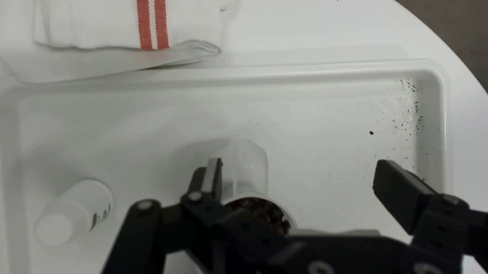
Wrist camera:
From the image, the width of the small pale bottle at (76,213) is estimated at 40mm.
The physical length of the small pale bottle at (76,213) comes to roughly 76mm.
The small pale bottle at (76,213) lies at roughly 220mm from the camera.
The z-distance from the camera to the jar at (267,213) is 227mm.
